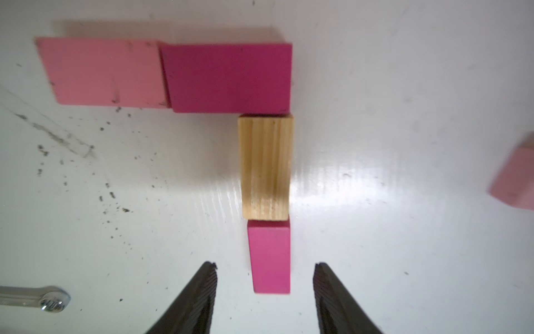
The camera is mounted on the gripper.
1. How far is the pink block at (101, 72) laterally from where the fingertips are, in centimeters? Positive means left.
+7.9
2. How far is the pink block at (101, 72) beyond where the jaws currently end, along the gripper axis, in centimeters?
3.6
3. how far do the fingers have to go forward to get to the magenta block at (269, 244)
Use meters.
0.028
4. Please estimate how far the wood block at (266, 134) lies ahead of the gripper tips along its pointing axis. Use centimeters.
3.2
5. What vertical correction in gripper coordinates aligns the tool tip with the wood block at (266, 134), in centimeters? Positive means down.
-5.8
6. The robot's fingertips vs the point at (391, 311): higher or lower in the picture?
higher
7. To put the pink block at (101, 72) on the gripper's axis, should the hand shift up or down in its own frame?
up
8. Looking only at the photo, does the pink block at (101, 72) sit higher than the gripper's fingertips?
yes
